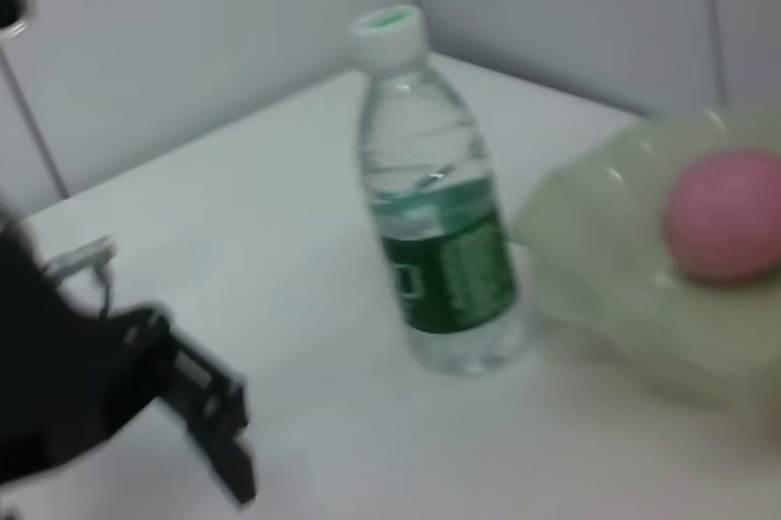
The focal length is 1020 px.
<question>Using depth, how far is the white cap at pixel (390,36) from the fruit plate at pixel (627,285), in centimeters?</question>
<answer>The segment joining the white cap at pixel (390,36) and the fruit plate at pixel (627,285) has a length of 18.2 centimetres.</answer>
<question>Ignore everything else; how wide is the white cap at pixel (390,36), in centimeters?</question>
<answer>The white cap at pixel (390,36) has a width of 3.2 centimetres.</answer>
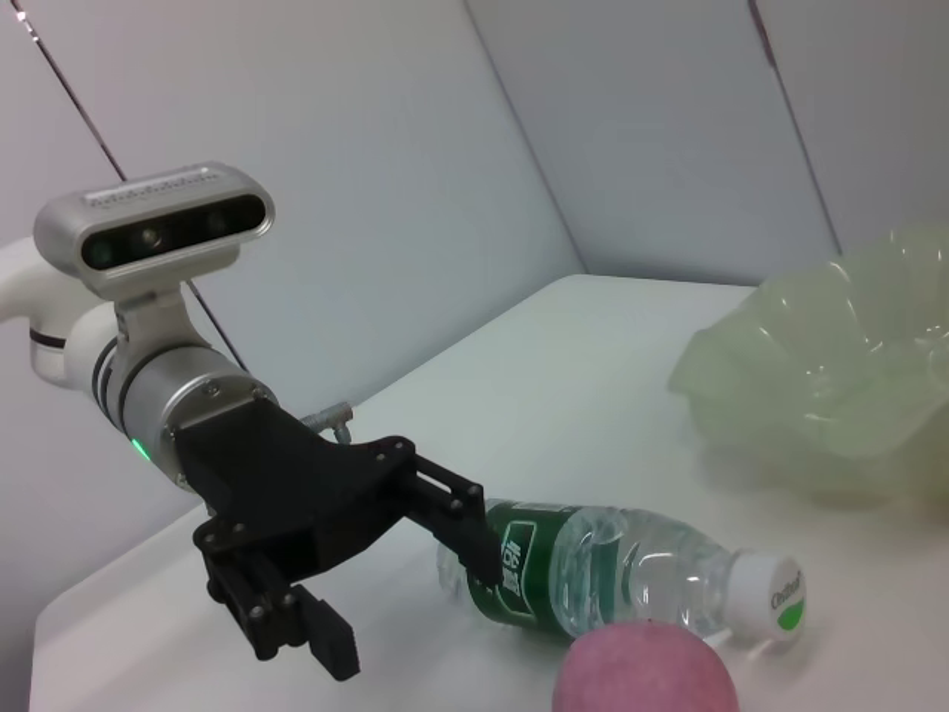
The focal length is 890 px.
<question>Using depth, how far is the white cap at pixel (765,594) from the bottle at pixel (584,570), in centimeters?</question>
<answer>The segment joining the white cap at pixel (765,594) and the bottle at pixel (584,570) has a length of 7.7 centimetres.</answer>
